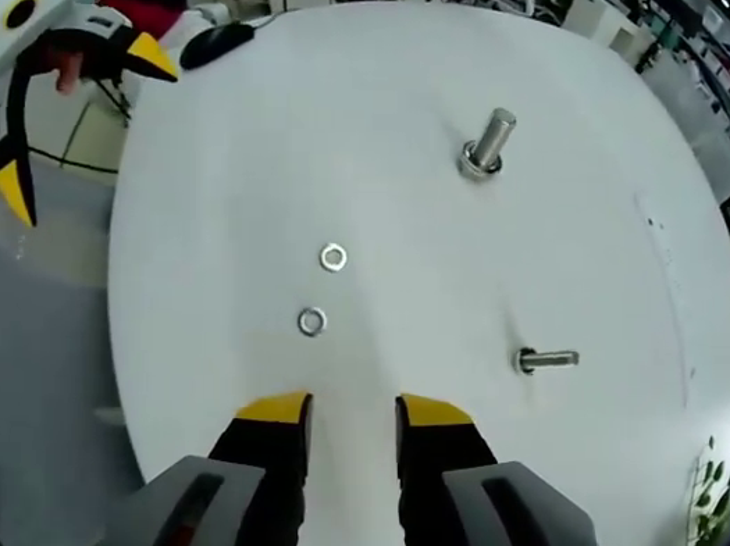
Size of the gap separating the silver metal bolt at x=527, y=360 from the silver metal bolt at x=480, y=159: 13.0cm
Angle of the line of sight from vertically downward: 17°
